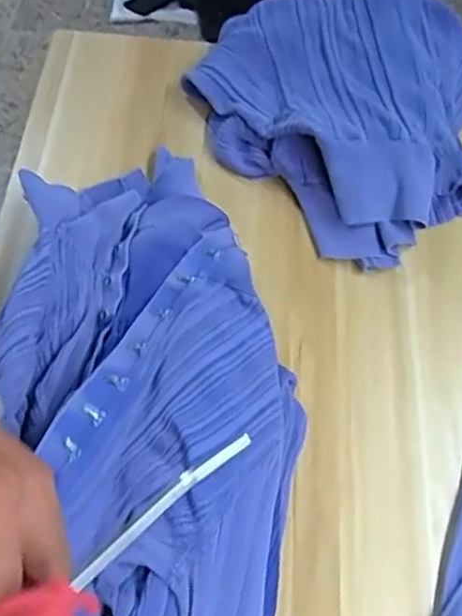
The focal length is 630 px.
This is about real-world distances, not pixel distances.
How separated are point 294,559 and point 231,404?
14.3 centimetres

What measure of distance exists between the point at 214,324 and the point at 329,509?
18.4 centimetres

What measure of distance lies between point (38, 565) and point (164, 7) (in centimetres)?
166.0

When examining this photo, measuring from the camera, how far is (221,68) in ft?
2.208

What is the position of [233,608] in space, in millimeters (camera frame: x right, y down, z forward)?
(2, 195, 420)

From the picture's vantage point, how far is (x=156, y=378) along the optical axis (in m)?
0.500

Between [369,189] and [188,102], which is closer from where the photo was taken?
[369,189]

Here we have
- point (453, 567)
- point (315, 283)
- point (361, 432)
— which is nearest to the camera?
point (453, 567)

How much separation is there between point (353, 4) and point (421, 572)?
570mm

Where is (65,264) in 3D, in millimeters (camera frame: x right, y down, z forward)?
(-145, -38, 565)

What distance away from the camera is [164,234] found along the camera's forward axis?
22.85 inches

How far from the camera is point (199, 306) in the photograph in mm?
527

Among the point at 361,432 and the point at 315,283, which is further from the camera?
the point at 315,283

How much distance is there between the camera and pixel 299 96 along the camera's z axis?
644 mm

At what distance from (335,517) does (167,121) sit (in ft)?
1.451

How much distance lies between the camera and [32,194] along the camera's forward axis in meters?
0.595

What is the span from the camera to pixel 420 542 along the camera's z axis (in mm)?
521

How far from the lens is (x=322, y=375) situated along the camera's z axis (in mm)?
578

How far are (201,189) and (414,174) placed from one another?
0.218m

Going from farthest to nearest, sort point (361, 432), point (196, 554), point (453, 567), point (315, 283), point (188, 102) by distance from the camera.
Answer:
point (188, 102)
point (315, 283)
point (361, 432)
point (453, 567)
point (196, 554)

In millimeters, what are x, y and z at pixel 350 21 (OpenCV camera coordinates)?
(129, -308, 662)

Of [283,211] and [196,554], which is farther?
[283,211]

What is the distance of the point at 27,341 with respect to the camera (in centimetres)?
50.6
